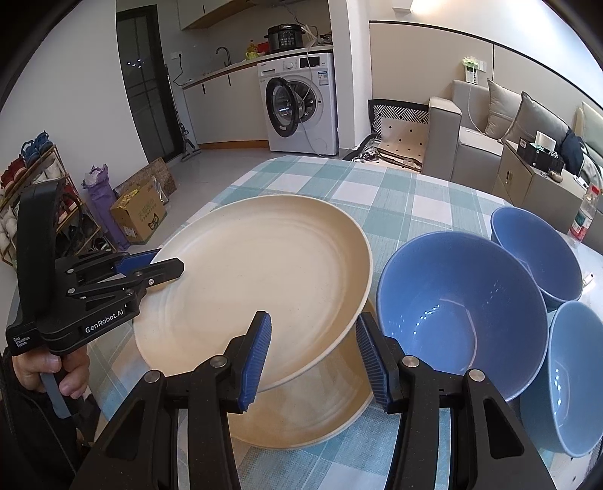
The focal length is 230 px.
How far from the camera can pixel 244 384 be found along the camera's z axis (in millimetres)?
71

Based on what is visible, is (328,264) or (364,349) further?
(328,264)

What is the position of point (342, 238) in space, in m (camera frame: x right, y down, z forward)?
(0.024, -0.019, 0.191)

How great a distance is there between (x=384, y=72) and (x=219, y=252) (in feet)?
6.86

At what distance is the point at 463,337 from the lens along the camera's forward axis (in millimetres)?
193

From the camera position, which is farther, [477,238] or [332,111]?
[332,111]

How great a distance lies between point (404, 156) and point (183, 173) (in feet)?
6.58

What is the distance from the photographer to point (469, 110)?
116.1 cm

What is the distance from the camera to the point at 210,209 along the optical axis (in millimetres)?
440

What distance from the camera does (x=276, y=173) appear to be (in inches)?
20.45

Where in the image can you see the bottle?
[582, 218]

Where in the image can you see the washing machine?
(301,105)

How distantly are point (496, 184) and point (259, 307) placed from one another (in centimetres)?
121.2

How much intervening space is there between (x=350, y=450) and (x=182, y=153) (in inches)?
114.77

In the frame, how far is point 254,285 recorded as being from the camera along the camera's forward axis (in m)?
0.18

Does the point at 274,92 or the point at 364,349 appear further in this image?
the point at 274,92

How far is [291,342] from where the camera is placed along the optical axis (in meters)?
0.14

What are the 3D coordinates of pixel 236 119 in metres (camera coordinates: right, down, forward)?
(-0.737, -1.374, 1.857)

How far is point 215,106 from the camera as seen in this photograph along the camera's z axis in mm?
1807

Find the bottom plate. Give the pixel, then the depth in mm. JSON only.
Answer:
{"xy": [320, 406], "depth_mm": 174}
